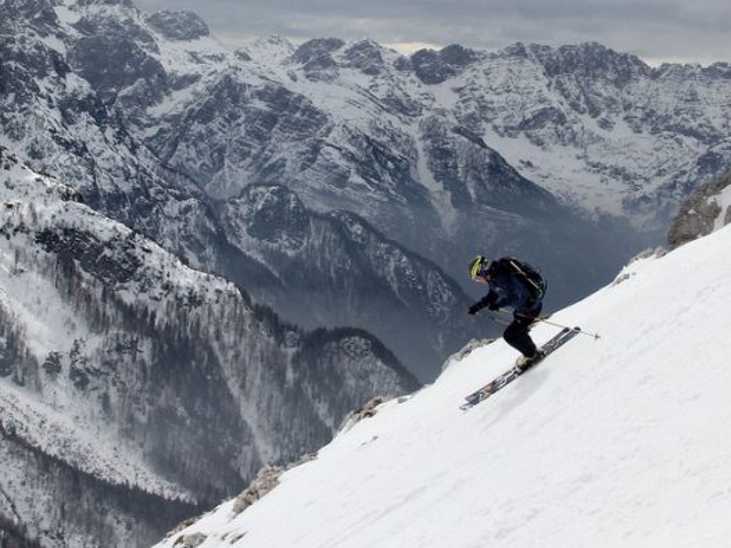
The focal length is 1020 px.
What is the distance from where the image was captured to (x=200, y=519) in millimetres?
50979

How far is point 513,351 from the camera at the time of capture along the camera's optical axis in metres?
38.5

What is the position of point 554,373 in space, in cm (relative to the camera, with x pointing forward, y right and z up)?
(2971, 539, -285)

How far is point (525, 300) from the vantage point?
103ft

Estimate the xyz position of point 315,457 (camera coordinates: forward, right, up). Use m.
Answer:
(48.99, -2.40, -8.76)

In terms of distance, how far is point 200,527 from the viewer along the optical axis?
45.9m

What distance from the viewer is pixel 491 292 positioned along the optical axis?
103 feet

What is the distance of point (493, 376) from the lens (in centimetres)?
3562

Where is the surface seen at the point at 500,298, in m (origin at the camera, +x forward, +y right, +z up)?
(31.91, 4.15, -0.77)

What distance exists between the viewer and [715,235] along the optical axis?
1477 inches

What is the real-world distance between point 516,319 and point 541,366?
159 centimetres

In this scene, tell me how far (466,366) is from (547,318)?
26.5 feet

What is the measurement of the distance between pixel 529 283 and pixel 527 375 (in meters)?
2.78

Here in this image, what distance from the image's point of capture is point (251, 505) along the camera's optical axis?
43224mm

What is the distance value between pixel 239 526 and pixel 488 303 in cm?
1460

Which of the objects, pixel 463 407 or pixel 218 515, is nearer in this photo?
pixel 463 407

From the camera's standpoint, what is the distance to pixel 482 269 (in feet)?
106

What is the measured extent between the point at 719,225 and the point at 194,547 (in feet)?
138

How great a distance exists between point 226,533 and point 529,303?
16.4 m
